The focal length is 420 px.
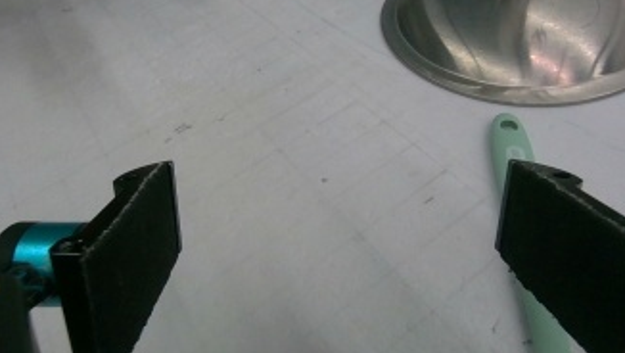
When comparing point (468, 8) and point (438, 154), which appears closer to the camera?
point (438, 154)

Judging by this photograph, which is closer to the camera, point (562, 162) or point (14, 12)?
point (562, 162)

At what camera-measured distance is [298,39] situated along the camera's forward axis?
0.823 feet

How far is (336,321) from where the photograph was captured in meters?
0.14

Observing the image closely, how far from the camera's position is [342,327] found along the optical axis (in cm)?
14.4

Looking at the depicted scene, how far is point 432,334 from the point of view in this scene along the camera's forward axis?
139 mm

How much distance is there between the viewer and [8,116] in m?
0.24

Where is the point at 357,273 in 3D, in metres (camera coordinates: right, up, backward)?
(0.016, -0.036, -0.155)

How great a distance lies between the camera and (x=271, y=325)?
147 mm

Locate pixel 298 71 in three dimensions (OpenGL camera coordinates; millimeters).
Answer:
(-8, 58, -231)

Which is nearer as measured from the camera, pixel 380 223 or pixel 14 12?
pixel 380 223

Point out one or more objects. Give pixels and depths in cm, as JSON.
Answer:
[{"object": "spatula handle", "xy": [505, 142], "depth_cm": 17.8}]

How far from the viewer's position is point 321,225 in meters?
0.17

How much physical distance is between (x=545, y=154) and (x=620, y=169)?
26 millimetres

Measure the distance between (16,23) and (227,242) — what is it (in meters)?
0.28

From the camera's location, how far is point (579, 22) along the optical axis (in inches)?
8.42

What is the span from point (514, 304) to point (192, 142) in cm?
15.5
